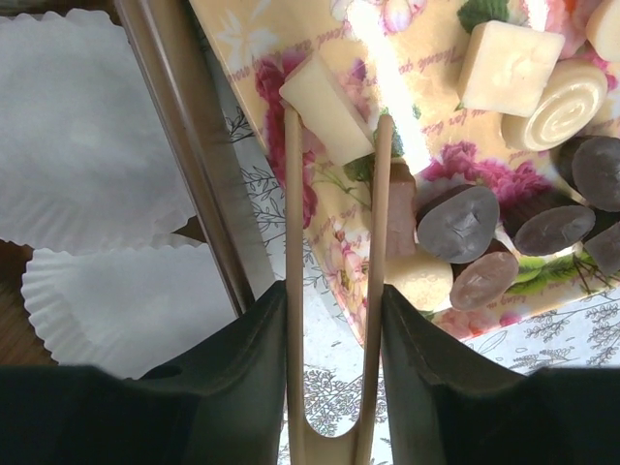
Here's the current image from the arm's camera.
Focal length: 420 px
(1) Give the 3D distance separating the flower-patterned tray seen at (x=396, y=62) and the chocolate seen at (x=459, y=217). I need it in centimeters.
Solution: 6.2 cm
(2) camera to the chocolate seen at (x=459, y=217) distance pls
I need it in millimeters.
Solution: 162 mm
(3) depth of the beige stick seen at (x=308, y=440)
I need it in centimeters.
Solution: 13.4 cm
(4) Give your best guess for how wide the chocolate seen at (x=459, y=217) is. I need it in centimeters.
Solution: 3.1 cm
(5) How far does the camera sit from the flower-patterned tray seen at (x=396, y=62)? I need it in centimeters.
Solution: 14.7 cm
